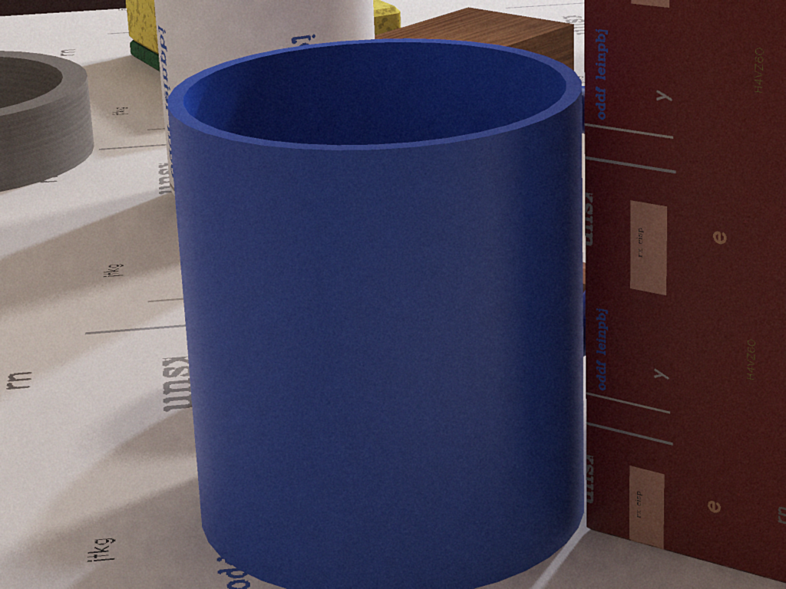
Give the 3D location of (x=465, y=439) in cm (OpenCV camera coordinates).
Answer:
(1.3, 2.7, 37.1)

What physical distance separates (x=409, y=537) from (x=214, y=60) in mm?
225

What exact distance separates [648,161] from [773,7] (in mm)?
39

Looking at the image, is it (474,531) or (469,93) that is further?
(469,93)

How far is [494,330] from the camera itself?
0.366 meters

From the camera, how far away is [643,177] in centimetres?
36.8

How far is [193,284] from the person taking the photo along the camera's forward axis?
38.1cm

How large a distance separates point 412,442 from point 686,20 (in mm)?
91

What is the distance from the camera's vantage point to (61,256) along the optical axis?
0.567m

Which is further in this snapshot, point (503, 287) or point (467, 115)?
point (467, 115)

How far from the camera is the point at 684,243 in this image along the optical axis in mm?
368

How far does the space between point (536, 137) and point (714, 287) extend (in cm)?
4.3

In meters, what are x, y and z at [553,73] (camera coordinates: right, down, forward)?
(0.031, -0.043, 0.394)

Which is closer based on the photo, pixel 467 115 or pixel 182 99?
pixel 182 99

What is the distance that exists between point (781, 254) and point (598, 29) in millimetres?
52

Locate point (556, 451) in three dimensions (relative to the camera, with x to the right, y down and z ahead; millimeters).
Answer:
(32, 30, 388)

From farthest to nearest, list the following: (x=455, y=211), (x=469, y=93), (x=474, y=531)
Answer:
(x=469, y=93) → (x=474, y=531) → (x=455, y=211)

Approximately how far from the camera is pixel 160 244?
573mm

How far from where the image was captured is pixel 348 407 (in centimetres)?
36.6

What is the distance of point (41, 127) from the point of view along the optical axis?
0.629 m

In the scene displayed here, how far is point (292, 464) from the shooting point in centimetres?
37.4

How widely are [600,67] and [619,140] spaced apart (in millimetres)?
14

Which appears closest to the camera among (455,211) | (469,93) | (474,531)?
(455,211)
